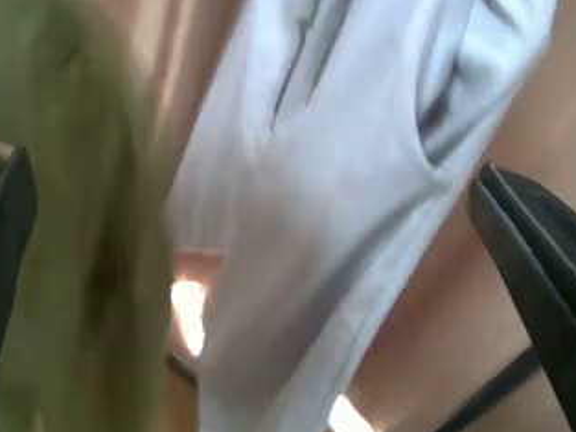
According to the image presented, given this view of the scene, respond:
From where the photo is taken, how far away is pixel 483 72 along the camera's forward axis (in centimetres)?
30.6

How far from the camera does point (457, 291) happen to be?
82.0cm

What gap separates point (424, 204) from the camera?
13.43 inches

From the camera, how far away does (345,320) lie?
1.338ft

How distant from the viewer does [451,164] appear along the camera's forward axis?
1.063 ft

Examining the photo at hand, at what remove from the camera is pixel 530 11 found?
289mm

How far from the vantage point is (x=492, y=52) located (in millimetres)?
301

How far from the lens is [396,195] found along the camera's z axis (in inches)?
13.73

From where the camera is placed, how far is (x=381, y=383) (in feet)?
3.281
